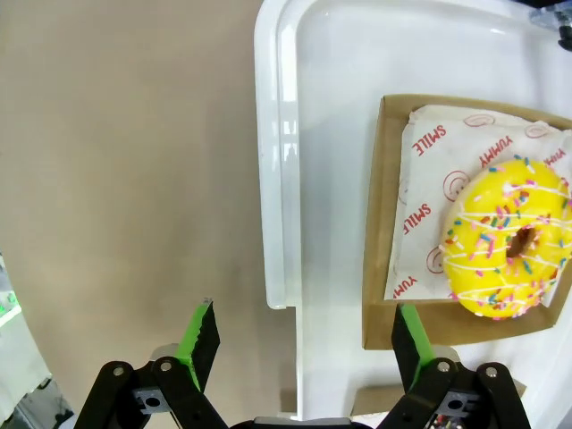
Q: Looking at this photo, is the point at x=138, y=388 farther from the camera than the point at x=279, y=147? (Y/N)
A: N
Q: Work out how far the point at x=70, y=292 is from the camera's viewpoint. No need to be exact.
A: Looks like 22 cm.
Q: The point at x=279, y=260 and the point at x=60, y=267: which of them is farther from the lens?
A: The point at x=60, y=267.
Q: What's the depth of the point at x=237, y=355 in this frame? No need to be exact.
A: The point at x=237, y=355 sits about 22 cm away.
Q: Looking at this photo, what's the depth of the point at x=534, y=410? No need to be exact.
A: It's roughly 22 cm from the lens.
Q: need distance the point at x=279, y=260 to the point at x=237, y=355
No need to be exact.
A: The distance is about 10 cm.
